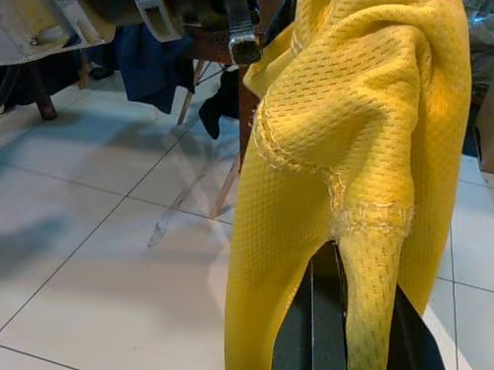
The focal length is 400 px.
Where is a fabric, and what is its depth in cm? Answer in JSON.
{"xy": [361, 84], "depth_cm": 8.1}
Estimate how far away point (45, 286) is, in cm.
102.0
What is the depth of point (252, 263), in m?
0.12
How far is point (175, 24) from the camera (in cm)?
19.1
